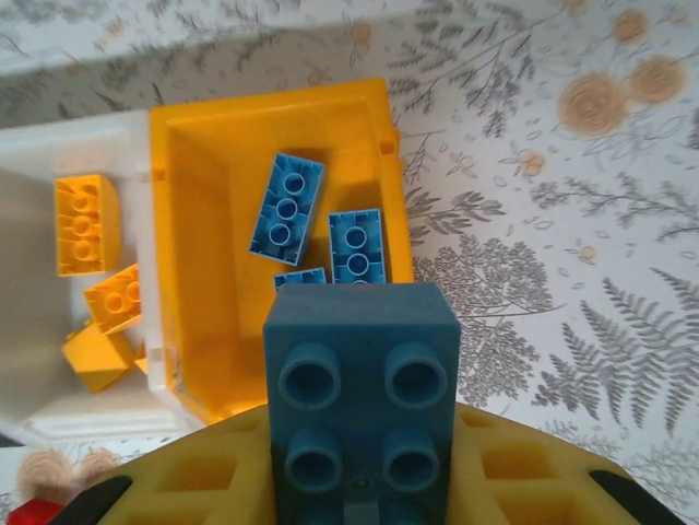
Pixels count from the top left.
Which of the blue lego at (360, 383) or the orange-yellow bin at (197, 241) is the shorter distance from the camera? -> The blue lego
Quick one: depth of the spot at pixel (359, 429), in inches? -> 2.9in
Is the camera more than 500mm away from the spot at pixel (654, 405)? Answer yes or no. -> No
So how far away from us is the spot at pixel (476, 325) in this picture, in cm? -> 27.0cm
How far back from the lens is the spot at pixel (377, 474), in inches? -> 2.9in
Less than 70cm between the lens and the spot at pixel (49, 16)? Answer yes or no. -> Yes
